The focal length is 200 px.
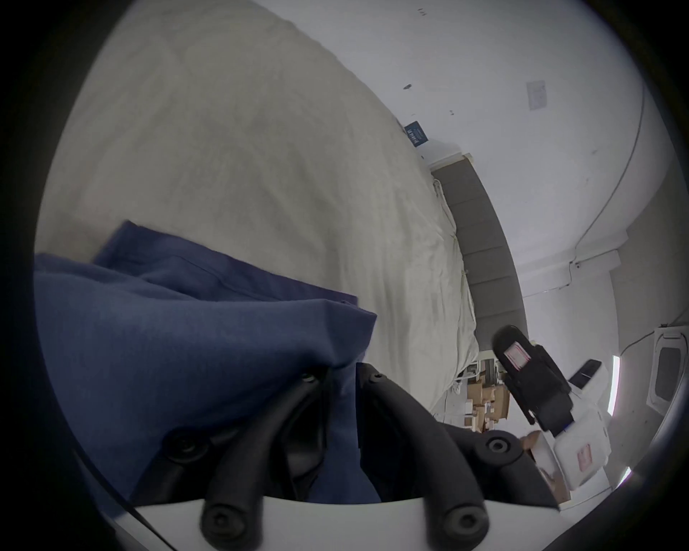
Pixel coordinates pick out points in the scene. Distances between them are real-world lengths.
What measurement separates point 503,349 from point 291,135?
0.969ft

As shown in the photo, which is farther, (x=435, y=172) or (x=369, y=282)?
(x=435, y=172)

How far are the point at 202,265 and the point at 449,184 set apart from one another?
1.320 m

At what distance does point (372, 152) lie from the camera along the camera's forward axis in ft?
1.103

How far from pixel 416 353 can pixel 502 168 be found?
5.615 feet

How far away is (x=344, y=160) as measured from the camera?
0.238 meters

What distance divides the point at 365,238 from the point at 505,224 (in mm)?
2637

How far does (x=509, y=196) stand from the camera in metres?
1.446

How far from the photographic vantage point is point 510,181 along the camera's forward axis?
4.130 feet

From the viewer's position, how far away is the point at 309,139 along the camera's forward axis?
18.8cm

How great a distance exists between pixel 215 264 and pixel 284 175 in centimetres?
9.8

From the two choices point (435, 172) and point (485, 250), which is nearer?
point (485, 250)

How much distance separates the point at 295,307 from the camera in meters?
0.107

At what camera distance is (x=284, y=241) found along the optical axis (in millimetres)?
140

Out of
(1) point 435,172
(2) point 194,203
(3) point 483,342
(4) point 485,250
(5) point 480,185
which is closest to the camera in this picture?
(2) point 194,203

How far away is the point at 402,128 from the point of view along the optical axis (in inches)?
35.72

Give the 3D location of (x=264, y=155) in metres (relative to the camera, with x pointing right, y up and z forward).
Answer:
(-0.064, 0.096, 0.136)

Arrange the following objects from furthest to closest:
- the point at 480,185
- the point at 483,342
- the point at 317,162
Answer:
the point at 480,185
the point at 483,342
the point at 317,162

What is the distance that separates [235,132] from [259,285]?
0.119 meters

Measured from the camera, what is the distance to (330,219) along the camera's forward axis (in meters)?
0.187

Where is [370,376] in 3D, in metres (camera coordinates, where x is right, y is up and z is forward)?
(0.012, -0.048, 0.090)

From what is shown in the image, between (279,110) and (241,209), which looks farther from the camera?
(279,110)

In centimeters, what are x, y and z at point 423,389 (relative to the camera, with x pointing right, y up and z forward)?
(14.0, -20.2, 31.0)
